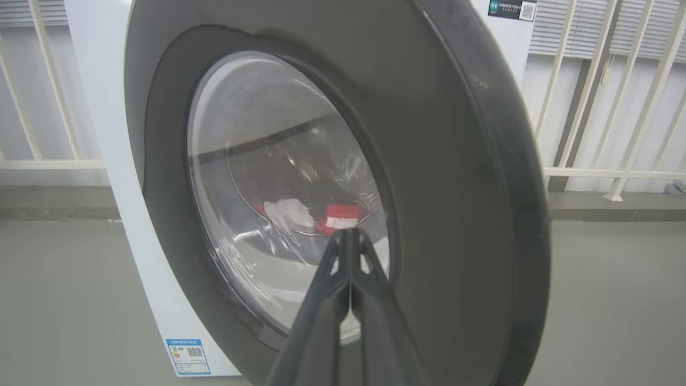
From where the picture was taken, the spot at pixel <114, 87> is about 352 millimeters away.
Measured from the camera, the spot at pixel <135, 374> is 606 millimeters away.
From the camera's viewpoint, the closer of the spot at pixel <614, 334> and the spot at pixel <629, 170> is the spot at pixel <614, 334>.
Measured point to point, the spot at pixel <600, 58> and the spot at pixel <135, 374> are 1959 millimeters apart.
